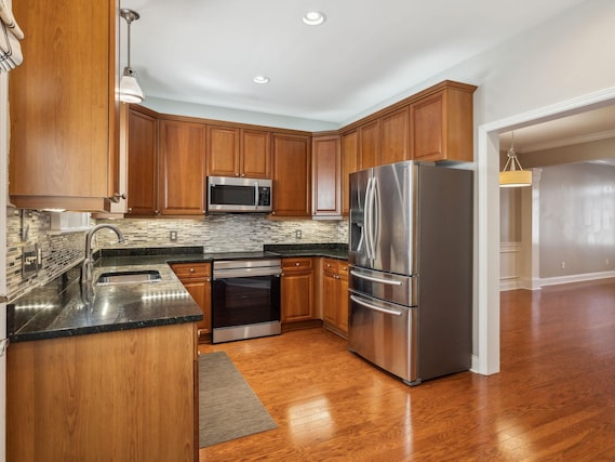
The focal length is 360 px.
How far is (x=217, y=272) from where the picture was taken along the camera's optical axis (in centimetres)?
380

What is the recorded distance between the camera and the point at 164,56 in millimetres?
3152

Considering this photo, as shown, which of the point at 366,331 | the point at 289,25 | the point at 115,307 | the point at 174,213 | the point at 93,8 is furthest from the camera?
the point at 174,213

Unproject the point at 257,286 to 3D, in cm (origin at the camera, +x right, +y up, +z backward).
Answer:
(-55, -61, -399)

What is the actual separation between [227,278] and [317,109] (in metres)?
2.40

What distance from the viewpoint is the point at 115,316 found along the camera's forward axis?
1471mm

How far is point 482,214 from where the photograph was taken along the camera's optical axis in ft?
9.92

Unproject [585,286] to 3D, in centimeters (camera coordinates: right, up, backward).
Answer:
(552, -110, -708)

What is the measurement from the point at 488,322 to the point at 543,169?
17.9 feet

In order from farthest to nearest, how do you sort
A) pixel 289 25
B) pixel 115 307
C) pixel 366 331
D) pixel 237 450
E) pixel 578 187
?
pixel 578 187 → pixel 366 331 → pixel 289 25 → pixel 237 450 → pixel 115 307

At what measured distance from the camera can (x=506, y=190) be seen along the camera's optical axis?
6.89 metres

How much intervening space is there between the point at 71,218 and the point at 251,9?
1.82 meters

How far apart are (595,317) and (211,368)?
16.1 ft

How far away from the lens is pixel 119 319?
1424 millimetres

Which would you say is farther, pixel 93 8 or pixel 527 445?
pixel 527 445

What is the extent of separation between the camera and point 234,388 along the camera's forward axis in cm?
276

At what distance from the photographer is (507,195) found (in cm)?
691

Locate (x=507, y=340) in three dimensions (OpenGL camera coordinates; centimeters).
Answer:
(217, -119, -388)

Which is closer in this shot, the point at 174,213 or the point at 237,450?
the point at 237,450

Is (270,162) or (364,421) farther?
(270,162)

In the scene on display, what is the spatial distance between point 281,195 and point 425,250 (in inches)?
84.3

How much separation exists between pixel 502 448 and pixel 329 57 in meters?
3.10

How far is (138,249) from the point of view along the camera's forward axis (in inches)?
160
